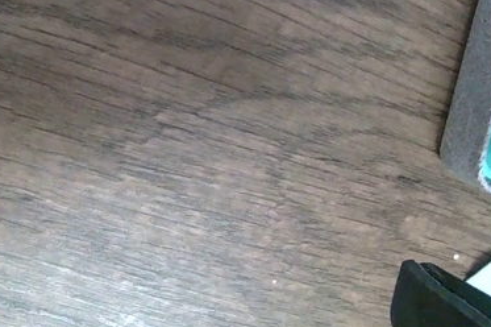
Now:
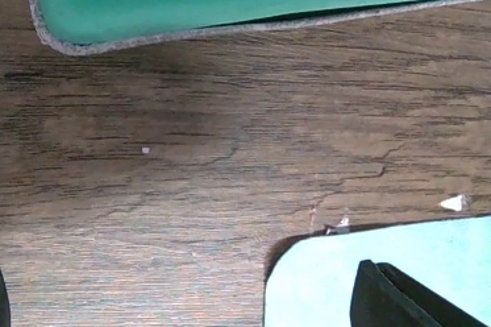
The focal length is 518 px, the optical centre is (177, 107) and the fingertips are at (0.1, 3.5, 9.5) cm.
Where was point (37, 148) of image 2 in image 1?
[394, 234]
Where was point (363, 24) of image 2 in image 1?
out of view
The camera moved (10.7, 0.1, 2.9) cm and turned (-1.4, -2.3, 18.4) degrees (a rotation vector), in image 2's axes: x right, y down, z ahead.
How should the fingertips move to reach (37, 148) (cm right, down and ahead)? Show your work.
Match in image 1: (394, 234)
Lens distortion: small
Corrected for the turn = (394, 234) rotated by (1.4, 2.3, -18.4) degrees = (445, 144)
Parallax in x = 445 − 37 = 408 px
Pixels from centre = 445 − 177 = 268 px
Depth = (focal length × move right − pixels from centre × move ahead) ÷ parallax = (518 × 10.7 − 268 × 2.9) ÷ 408 = (5542.6 − 777.2) ÷ 408 = 4765.4 ÷ 408 = 11.7 cm
Right of the camera = (x − centre x) × depth ÷ focal length = (37 − 177) × 11.7 ÷ 518 = -3.2 cm
Down from the camera = (y − centre y) × depth ÷ focal length = (148 − 107) × 11.7 ÷ 518 = 0.9 cm
Offset = (right, down, depth) − fingertips = (-3.2, 0.9, 11.7) − (0.1, 3.5, 9.5) = (-3.3, -2.6, 2.2) cm
Between the fingers? no
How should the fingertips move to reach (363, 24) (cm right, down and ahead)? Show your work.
Match in image 1: out of view, so can't triangulate
Depth ≈ 13.4 cm
Right of the camera = (x − centre x) × depth ÷ focal length = (363 − 177) × 13.4 ÷ 518 = 4.8 cm
Down from the camera = (y − centre y) × depth ÷ focal length = (24 − 107) × 13.4 ÷ 518 = -2.1 cm
Offset = (right, down, depth) − fingertips = (4.8, -2.1, 13.4) − (0.1, 3.5, 9.5) = (4.7, -5.6, 3.9) cm
Between the fingers? no
